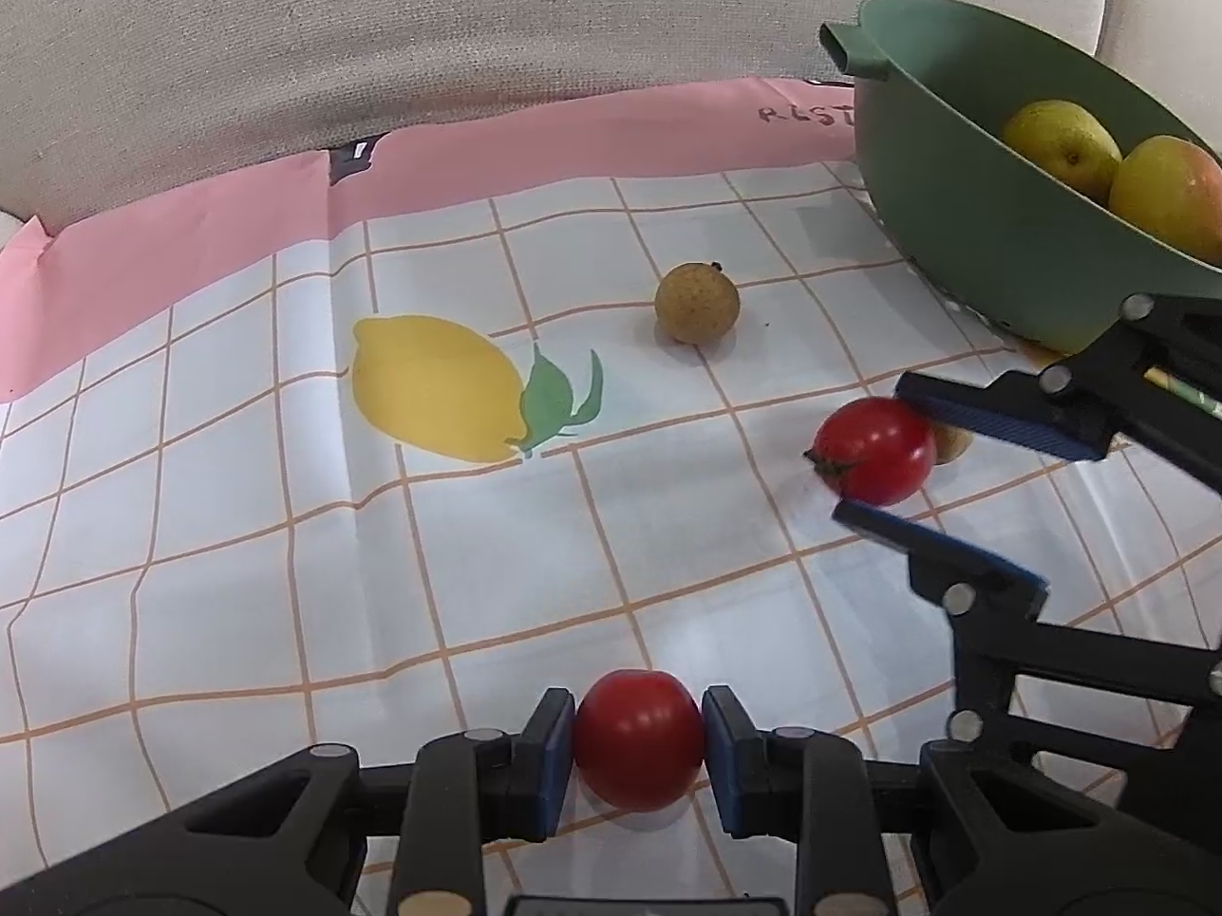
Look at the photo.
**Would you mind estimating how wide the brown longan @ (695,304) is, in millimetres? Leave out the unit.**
27

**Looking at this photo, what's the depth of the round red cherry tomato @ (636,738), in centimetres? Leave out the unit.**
13.5

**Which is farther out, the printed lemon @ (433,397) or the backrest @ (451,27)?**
backrest

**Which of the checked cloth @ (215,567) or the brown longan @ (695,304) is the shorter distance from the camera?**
checked cloth

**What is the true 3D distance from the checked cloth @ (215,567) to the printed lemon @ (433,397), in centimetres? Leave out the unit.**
8.1

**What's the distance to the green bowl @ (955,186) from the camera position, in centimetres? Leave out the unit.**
18.6

